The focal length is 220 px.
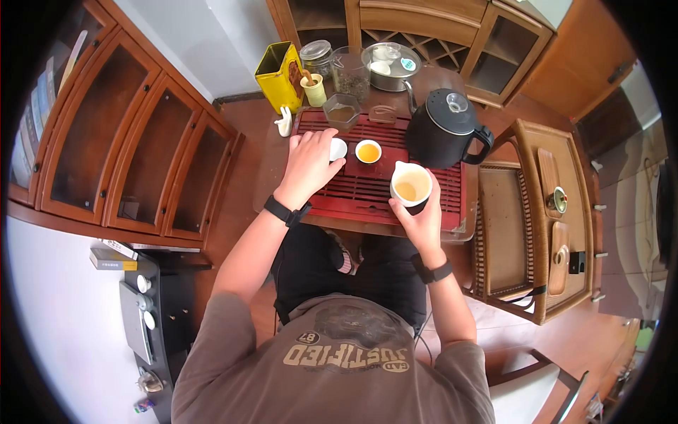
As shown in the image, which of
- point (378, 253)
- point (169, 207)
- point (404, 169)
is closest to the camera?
point (404, 169)

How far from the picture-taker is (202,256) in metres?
1.201

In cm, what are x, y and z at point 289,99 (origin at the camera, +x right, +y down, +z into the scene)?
(-14.2, -31.1, 52.3)

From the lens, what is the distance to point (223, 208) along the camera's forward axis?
1.316 m

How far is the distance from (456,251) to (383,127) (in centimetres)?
79.8

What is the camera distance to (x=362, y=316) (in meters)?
0.405

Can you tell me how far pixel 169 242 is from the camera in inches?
36.66

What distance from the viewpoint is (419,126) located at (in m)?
0.403

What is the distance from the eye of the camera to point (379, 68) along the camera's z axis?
50.9 cm

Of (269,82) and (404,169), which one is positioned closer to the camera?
(404,169)

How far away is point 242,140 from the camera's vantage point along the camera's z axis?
1395 millimetres

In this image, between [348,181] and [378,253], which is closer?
[348,181]

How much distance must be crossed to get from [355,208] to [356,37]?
1.033 metres

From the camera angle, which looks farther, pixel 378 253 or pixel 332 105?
pixel 378 253

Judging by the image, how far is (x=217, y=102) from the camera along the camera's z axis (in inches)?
55.59

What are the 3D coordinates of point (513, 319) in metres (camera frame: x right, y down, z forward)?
(1.115, 0.689, 0.958)

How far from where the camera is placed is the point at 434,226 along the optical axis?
1.242 feet

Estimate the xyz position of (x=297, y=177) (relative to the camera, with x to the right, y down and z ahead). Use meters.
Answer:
(-0.076, -0.062, 0.364)

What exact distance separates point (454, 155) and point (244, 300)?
0.507 m

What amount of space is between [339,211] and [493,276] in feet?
3.328

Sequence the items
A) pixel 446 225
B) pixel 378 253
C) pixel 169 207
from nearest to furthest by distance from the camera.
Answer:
pixel 446 225 < pixel 378 253 < pixel 169 207

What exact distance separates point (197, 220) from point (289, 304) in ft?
3.242

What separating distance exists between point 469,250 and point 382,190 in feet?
2.532
